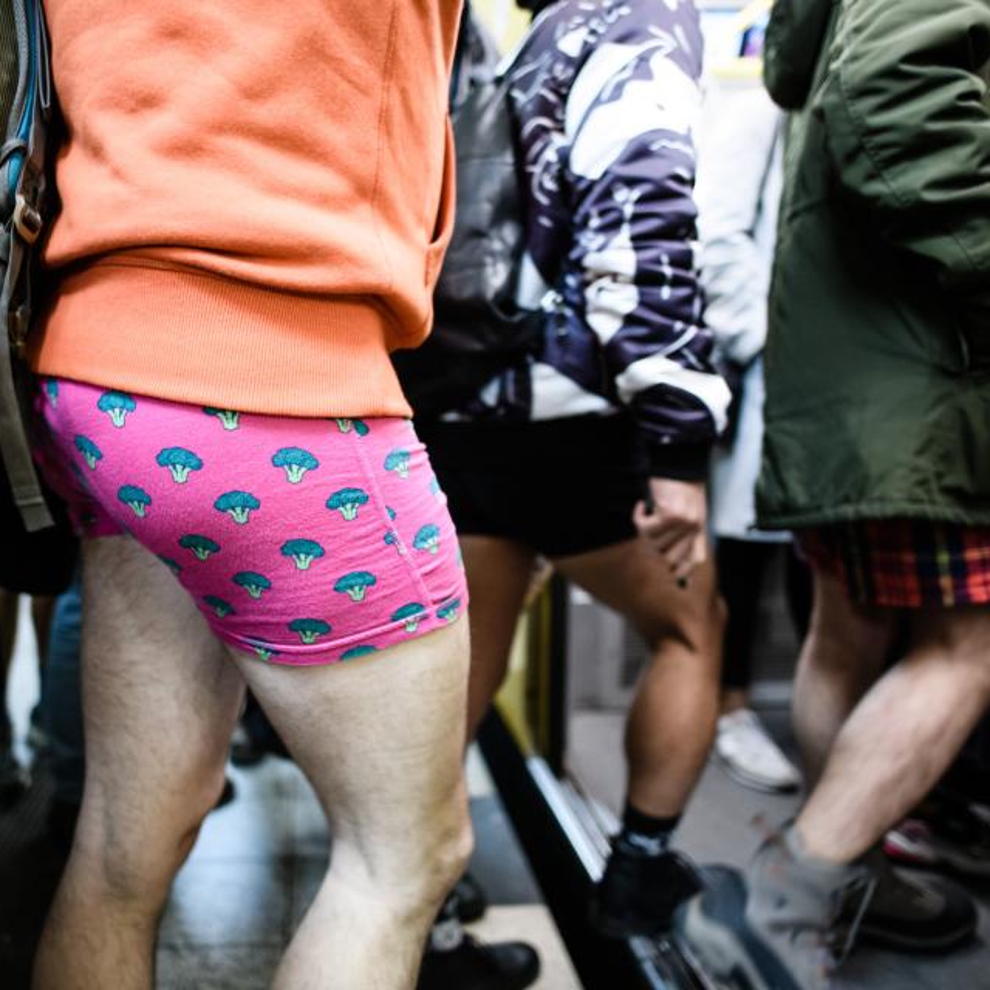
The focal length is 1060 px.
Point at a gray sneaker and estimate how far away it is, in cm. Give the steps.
Pixel: (914, 911)
Edges: (851, 904), (975, 933)
Size in pixels = sqrt((975 - 851)^2 + (933 - 904)^2) = 127 px
Actual size: about 19.3 cm
Depth = focal length * actual size / size in pixels = 1060 * 19.3 / 127 = 161.1 cm
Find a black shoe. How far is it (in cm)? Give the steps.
Pixel: (642, 893)
Edges: (591, 921), (692, 865)
Size in pixels = sqrt((692 - 591)^2 + (921 - 865)^2) = 115 px
Actual size: about 17.5 cm
Depth = focal length * actual size / size in pixels = 1060 * 17.5 / 115 = 161.3 cm
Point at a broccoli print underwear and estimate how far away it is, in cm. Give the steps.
Pixel: (265, 517)
Edges: (42, 418), (466, 597)
Size in pixels = sqrt((466 - 42)^2 + (597 - 418)^2) = 460 px
Actual size: about 39.0 cm
Depth = focal length * actual size / size in pixels = 1060 * 39.0 / 460 = 89.9 cm
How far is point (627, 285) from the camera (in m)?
1.33
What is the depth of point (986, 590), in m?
1.39
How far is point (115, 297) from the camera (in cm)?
88.1
